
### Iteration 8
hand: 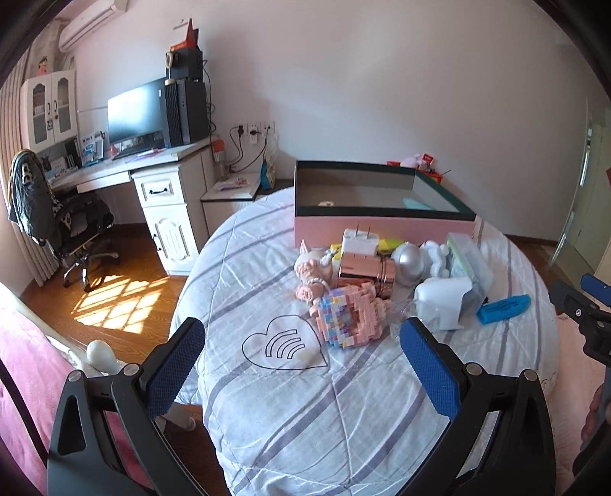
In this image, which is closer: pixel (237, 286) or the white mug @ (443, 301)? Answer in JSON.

{"value": "white mug @ (443, 301)"}

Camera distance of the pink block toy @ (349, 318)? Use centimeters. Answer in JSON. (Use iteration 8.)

{"value_cm": 18.2}

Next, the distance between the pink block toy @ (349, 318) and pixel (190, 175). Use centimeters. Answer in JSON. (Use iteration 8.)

{"value_cm": 112.7}


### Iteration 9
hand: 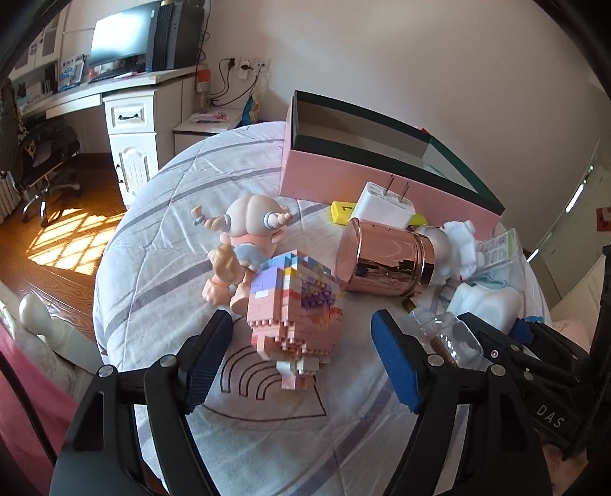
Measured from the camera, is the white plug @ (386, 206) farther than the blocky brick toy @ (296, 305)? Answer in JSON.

{"value": true}


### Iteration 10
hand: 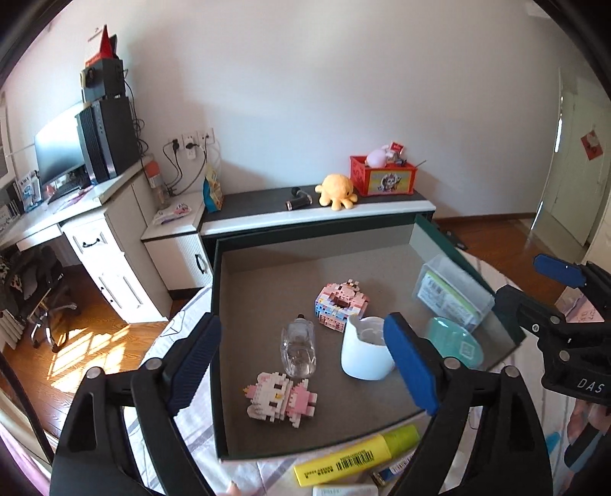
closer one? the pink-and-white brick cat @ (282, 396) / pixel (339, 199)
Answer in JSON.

{"value": "pink-and-white brick cat @ (282, 396)"}

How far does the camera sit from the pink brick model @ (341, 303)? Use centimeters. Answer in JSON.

{"value_cm": 23.7}


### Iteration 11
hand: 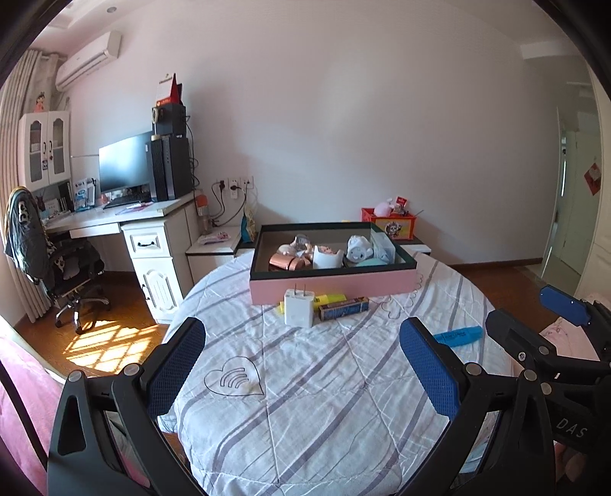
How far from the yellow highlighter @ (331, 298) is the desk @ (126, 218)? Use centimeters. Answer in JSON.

{"value_cm": 117.6}

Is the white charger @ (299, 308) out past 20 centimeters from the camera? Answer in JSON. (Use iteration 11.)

{"value": true}

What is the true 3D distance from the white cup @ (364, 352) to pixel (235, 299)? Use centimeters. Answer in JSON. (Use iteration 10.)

{"value_cm": 16.1}

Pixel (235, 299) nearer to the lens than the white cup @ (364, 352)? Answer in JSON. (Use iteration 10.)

{"value": false}

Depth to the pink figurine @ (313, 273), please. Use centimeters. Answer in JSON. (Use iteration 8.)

{"value_cm": 21.8}

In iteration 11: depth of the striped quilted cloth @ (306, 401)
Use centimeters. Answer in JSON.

{"value_cm": 20.7}

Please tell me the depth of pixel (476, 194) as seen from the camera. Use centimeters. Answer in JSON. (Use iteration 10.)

{"value_cm": 156.4}

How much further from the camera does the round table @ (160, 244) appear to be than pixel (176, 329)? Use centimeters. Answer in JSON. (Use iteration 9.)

{"value_cm": 3.2}

